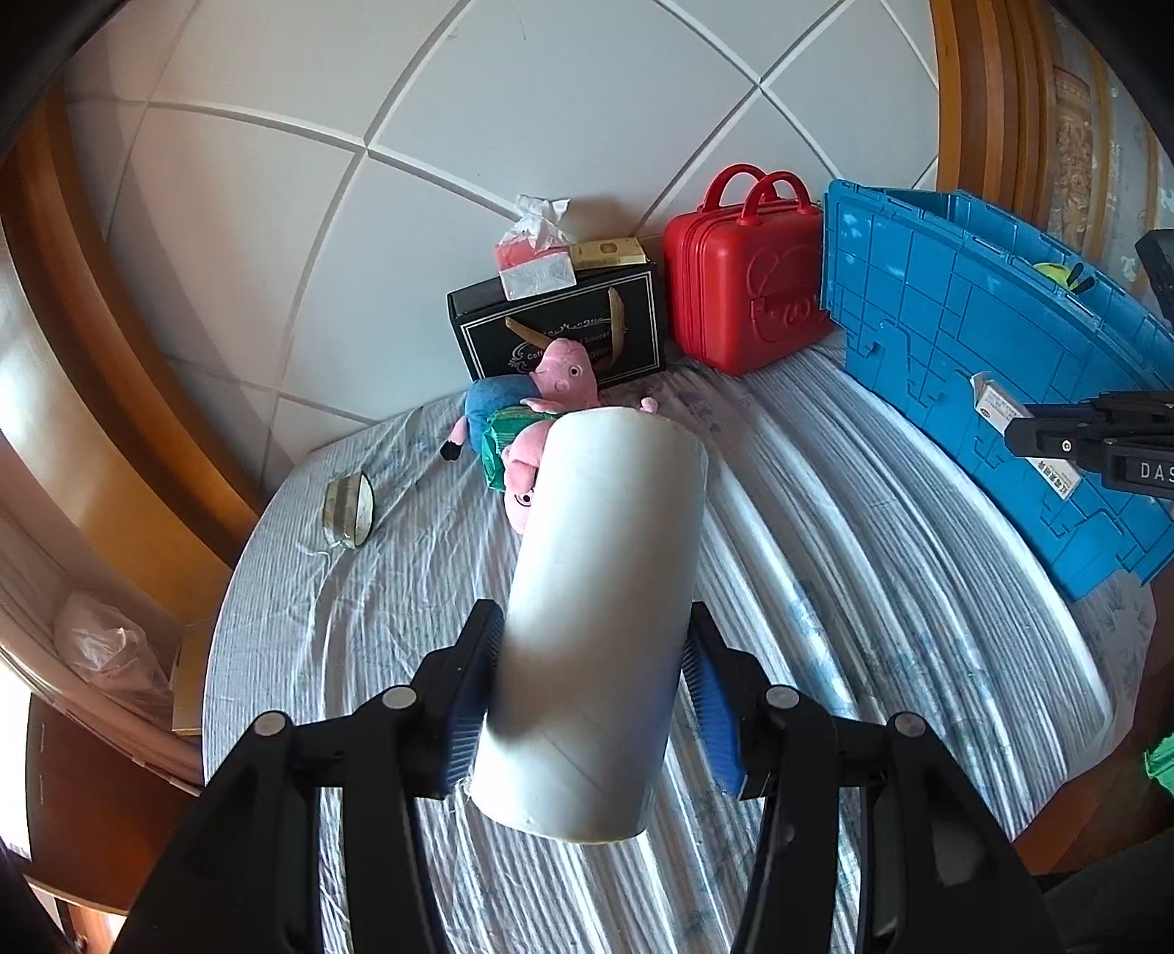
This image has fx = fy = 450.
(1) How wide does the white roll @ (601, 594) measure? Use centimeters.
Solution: 4.1 centimeters
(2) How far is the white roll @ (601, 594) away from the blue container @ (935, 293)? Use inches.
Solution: 20.2 inches
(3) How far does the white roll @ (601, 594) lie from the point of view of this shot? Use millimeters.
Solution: 91 millimeters
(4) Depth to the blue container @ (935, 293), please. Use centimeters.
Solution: 34.3 centimeters
